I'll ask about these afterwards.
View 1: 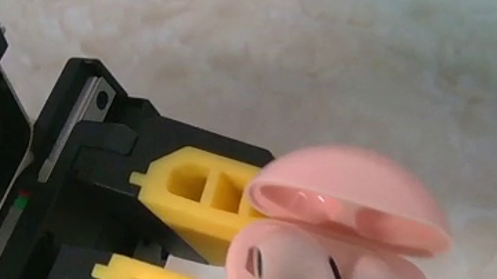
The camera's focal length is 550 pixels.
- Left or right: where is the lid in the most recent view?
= right
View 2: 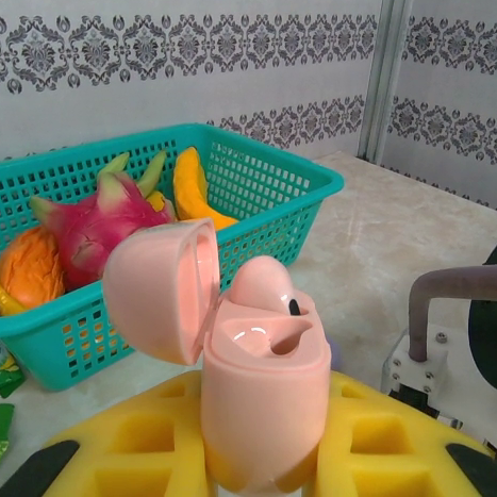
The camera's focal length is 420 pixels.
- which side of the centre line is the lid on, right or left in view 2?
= left
